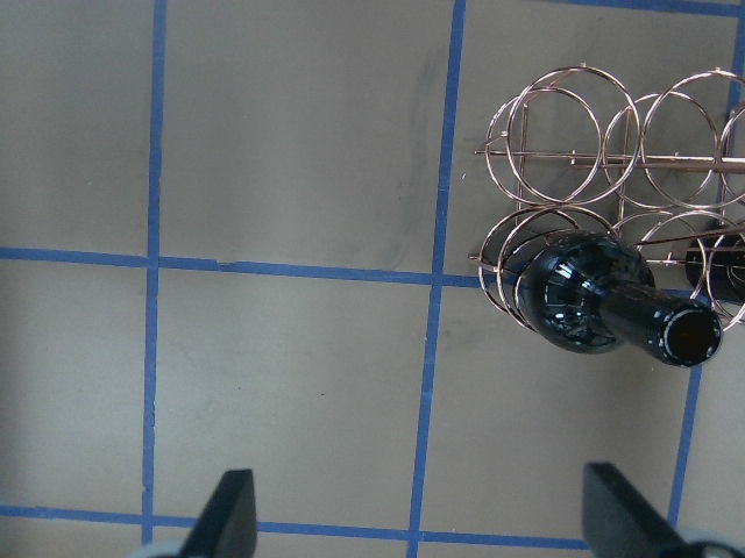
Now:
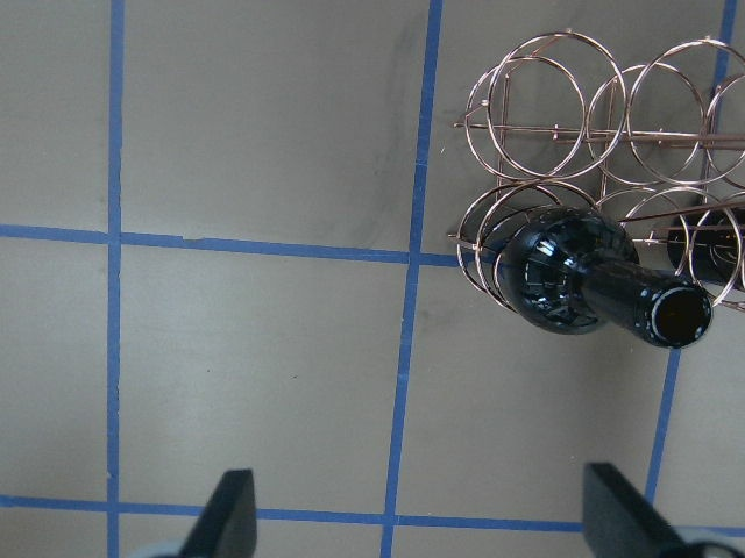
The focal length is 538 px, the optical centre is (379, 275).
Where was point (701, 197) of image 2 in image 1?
[716, 220]
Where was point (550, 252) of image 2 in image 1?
[568, 275]
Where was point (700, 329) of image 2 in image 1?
[711, 349]
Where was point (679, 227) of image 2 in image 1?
[696, 248]
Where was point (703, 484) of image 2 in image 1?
[727, 503]
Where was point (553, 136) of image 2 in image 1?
[571, 162]
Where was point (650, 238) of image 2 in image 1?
[668, 259]
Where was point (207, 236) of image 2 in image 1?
[240, 259]
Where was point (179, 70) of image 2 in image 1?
[215, 104]
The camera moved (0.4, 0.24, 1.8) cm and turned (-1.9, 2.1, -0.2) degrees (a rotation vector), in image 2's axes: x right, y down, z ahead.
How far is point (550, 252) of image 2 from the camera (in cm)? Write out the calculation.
In image 1: (568, 275)
Lens distortion: small
With the camera's turn undone = (568, 275) rotated by (1.9, -2.1, 0.2) degrees = (546, 258)
Disparity in y = 258 - 252 = 6 px, too small to triangulate
Estimated depth ≈ 28.5 cm
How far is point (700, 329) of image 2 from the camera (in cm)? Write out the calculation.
In image 1: (711, 349)
Lens distortion: small
With the camera's turn undone = (711, 349) rotated by (1.9, -2.1, 0.2) degrees = (683, 331)
Disparity in x = 683 - 700 = -17 px
Pixels from centre = 683 - 379 = 304 px
Depth = (focal length · move right - pixels from centre · move ahead) / disparity = (538 · 0.4 - 304 · 1.8) / (-17) = (215.2 - 547.2) / (-17) = -332 / (-17) = 19.5 cm
